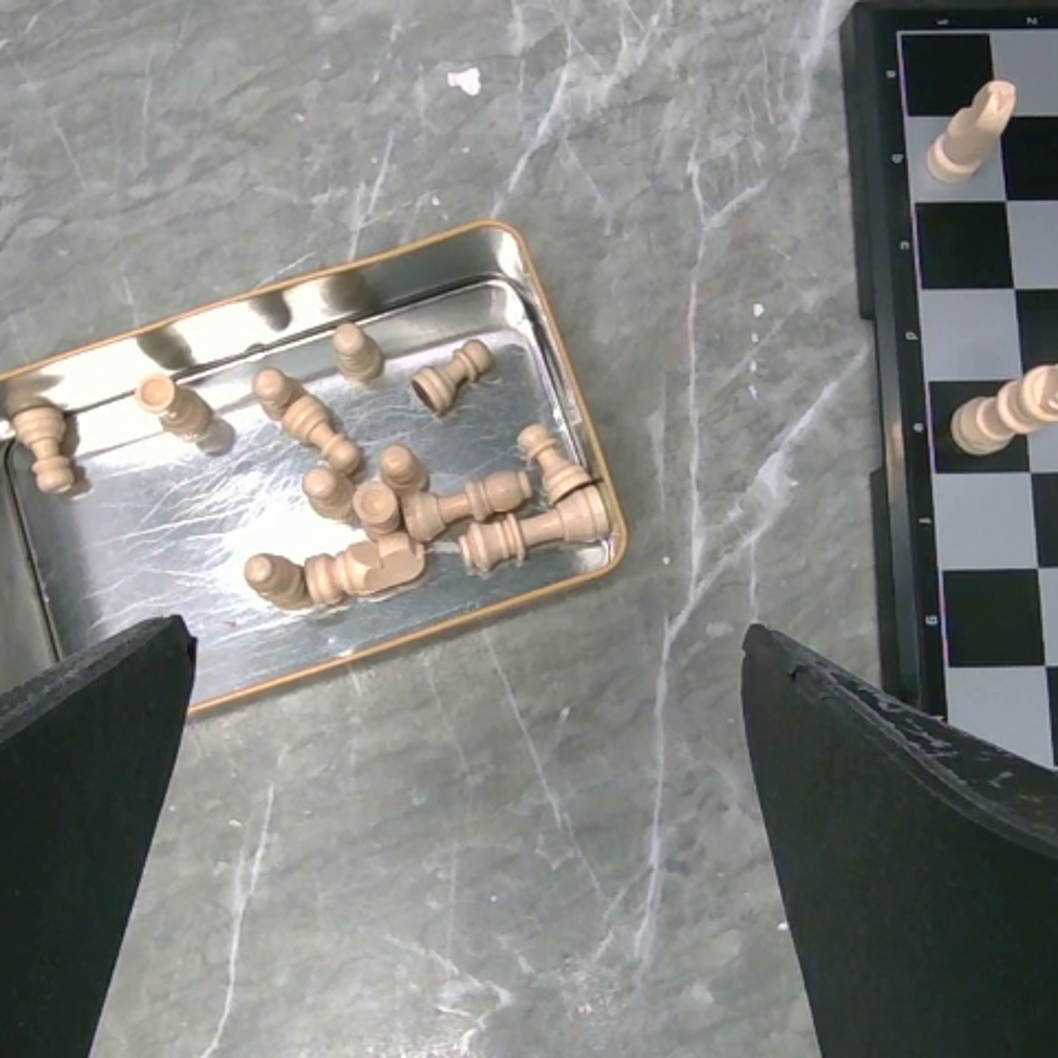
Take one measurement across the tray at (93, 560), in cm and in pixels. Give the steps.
Physical size ≈ 12.2 cm
Edges: (209, 308), (328, 668)
Apparent size = √((328 − 209)² + (668 − 308)²) = 379 px
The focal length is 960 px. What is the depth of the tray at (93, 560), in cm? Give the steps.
Distance = focal length × physical size ÷ apparent size = 960 × 12.2 ÷ 379 = 30.9 cm
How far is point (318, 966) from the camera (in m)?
0.31
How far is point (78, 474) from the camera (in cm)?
32.9
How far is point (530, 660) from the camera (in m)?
0.32
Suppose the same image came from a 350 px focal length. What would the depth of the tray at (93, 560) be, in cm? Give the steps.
Distance = focal length × physical size ÷ apparent size = 350 × 12.2 ÷ 379 = 11.3 cm
